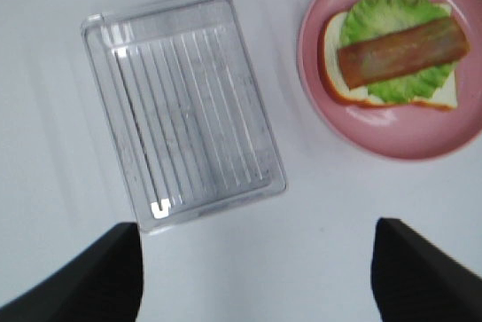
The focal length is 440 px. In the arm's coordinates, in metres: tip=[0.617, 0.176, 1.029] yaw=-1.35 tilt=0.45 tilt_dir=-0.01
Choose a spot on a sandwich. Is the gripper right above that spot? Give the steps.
Sandwich: pixel (391, 52)
Where the gripper would land: (214, 190)
Error right in the picture ≈ 0.162 m
Error up in the picture ≈ 0.133 m
Picture right, in the arm's axes = (cos(yaw), sin(yaw)) = (cos(-1.35), sin(-1.35)) = (0.219, -0.976)
Picture up, in the arm's axes = (-sin(yaw), cos(yaw)) = (0.976, 0.219)
Move = error right × picture right + error up × picture up = 0.162 × (0.219, -0.976) + 0.133 × (0.976, 0.219) = (0.165, -0.129) m
New position = tip + move = (0.617, 0.176) + (0.165, -0.129) = (0.782, 0.047) m
Length of the move = √(0.165² + (-0.129)²) = 0.209 m
Lined up (within 0.02 m)? 0.209 ≥ 0.02, so no
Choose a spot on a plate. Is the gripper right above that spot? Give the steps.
Plate: pixel (408, 132)
Where the gripper would land: (214, 190)
Error right in the picture ≈ 0.193 m
Error up in the picture ≈ 0.060 m
Picture right, in the arm's axes = (cos(yaw), sin(yaw)) = (cos(-1.35), sin(-1.35)) = (0.219, -0.976)
Picture up, in the arm's axes = (-sin(yaw), cos(yaw)) = (0.976, 0.219)
Move = error right × picture right + error up × picture up = 0.193 × (0.219, -0.976) + 0.060 × (0.976, 0.219) = (0.101, -0.175) m
New position = tip + move = (0.617, 0.176) + (0.101, -0.175) = (0.718, 0.001) m
Length of the move = √(0.101² + (-0.175)²) = 0.202 m
Lined up (within 0.02 m)? 0.202 ≥ 0.02, so no
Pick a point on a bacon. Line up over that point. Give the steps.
Bacon: pixel (438, 42)
Where the gripper would land: (214, 190)
Error right in the picture ≈ 0.208 m
Error up in the picture ≈ 0.145 m
Picture right, in the arm's axes = (cos(yaw), sin(yaw)) = (cos(-1.35), sin(-1.35)) = (0.219, -0.976)
Picture up, in the arm's axes = (-sin(yaw), cos(yaw)) = (0.976, 0.219)
Move = error right × picture right + error up × picture up = 0.208 × (0.219, -0.976) + 0.145 × (0.976, 0.219) = (0.187, -0.171) m
New position = tip + move = (0.617, 0.176) + (0.187, -0.171) = (0.804, 0.005) m
Length of the move = √(0.187² + (-0.171)²) = 0.253 m
Lined up before the move (within 0.02 m)? 0.253 ≥ 0.02, so no
